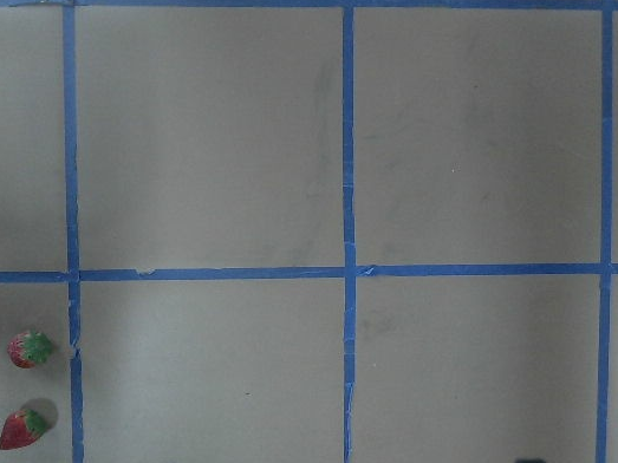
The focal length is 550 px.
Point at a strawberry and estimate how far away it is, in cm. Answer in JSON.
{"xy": [25, 424], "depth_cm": 46.8}
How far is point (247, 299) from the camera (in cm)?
49.1
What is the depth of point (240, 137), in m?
0.484
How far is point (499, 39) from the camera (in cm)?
49.1
